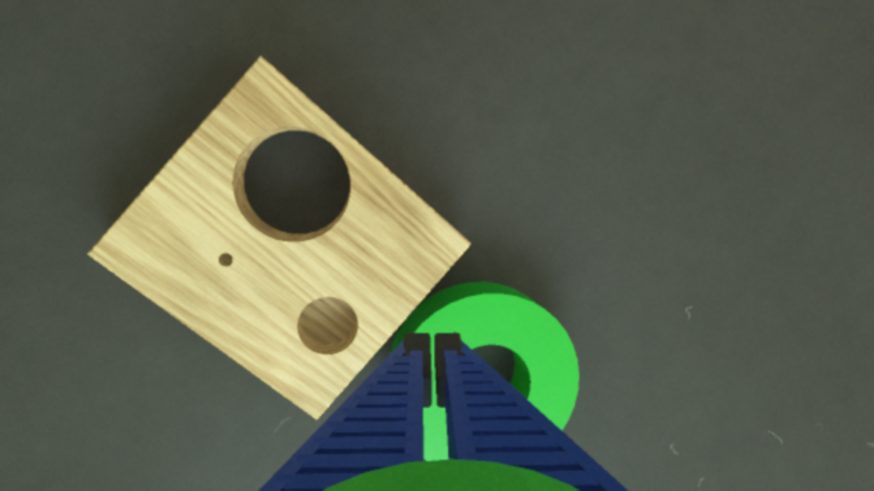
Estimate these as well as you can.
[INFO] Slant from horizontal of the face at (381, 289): 0 deg
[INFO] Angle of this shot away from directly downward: 13 deg
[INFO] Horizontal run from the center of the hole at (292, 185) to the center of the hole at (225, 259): 3.2 cm
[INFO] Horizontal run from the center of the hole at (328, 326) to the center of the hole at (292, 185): 4.8 cm
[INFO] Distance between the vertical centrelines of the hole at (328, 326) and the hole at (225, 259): 3.9 cm
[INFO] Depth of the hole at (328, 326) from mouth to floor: 1.1 cm
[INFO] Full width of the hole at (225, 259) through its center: 0.4 cm
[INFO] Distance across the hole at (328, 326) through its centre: 2.0 cm
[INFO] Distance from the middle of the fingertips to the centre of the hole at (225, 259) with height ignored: 6.5 cm
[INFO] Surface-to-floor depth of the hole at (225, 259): 0.4 cm
